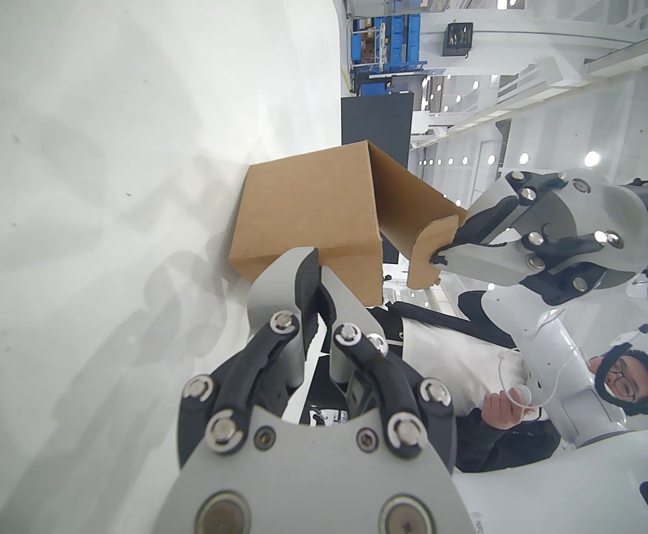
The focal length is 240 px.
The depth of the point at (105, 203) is 7.7 centimeters.
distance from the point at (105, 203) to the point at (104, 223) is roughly 0.7 centimeters
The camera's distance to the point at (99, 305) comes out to 7.7 centimeters.
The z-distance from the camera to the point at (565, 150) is 440.0 centimeters.
